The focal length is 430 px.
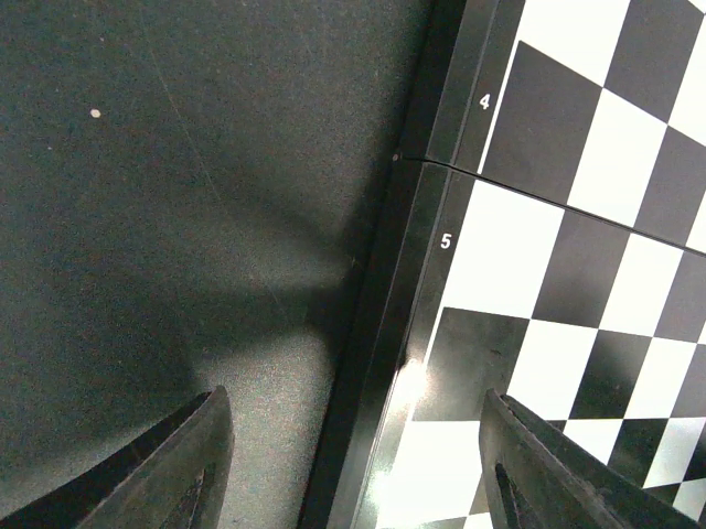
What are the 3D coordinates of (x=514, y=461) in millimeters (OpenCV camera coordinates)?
(28, 34, 74)

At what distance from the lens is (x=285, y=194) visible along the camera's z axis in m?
0.099

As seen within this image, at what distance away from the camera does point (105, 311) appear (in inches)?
3.48

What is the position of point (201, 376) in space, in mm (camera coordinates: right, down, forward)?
(-36, 25, 100)

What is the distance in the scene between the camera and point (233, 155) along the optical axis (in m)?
0.092

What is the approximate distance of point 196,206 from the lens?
0.091 metres

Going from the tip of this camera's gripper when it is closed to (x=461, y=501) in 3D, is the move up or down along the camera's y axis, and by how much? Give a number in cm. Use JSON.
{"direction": "down", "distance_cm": 3.7}

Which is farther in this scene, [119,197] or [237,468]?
[237,468]

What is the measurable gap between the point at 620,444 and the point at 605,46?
0.136 metres

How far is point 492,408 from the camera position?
0.087 meters

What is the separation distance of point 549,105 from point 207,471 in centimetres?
11.3

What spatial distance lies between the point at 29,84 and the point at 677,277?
188 mm

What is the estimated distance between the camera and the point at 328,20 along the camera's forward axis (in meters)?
0.094

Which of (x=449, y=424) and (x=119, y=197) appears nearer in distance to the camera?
(x=119, y=197)

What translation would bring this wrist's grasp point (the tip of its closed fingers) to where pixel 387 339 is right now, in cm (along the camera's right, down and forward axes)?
(0.7, -1.6, 0.8)

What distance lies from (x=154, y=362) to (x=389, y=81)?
8.5 centimetres

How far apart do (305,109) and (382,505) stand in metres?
0.102

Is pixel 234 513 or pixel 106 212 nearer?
pixel 106 212

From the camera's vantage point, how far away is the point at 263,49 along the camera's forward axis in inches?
3.53

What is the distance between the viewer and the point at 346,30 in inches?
3.78

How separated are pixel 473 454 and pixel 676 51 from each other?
0.129 metres

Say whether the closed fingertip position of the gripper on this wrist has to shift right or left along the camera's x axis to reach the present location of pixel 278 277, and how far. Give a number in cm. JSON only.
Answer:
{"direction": "left", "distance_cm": 1.9}

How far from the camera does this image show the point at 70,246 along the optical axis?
0.083 metres

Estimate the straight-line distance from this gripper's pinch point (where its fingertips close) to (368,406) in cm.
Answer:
1.0

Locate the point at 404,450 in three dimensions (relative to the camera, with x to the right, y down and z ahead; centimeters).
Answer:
(1.3, 4.8, 11.2)
